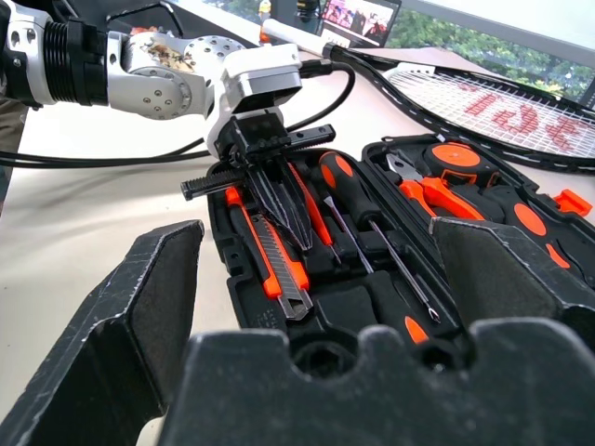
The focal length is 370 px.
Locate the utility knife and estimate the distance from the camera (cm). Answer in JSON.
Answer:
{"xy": [271, 260], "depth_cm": 24.2}

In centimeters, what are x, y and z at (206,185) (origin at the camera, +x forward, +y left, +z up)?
(27.0, 6.3, 2.6)

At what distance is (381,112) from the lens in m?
0.52

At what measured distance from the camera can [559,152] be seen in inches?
18.27

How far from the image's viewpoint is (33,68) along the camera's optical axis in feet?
0.81

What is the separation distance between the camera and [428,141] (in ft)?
1.27

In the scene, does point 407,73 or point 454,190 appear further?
point 407,73

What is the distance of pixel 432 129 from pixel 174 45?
1.120 ft

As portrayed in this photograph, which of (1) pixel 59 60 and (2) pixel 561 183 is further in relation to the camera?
(2) pixel 561 183

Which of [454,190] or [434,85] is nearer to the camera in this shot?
[454,190]

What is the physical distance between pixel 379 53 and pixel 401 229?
590mm

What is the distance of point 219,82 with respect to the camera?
26.2cm

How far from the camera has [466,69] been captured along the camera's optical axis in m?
0.67

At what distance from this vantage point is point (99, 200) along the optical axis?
309mm

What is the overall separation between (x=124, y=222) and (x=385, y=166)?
0.23 meters

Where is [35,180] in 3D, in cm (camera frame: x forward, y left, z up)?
(31.9, 22.5, 3.5)

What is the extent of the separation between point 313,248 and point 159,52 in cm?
18.6

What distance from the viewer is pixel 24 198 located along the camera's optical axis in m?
0.30
